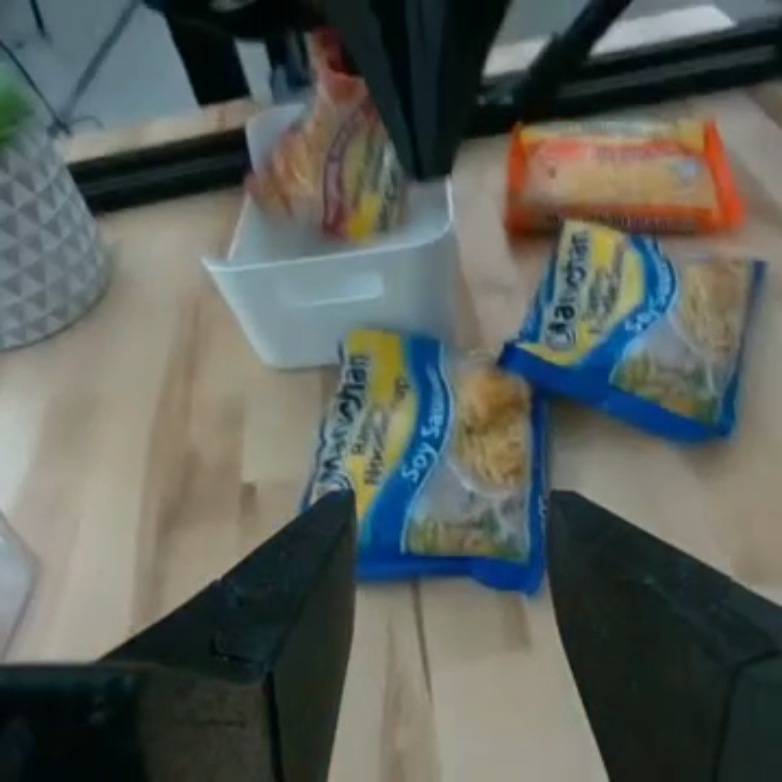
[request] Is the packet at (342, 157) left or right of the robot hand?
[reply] Left
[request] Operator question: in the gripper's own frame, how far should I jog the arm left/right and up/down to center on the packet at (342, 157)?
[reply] Left: 4.1 cm; up: 4.7 cm
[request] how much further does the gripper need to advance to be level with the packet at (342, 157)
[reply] 37.2 cm
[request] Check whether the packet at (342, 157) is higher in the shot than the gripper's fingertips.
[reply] Yes
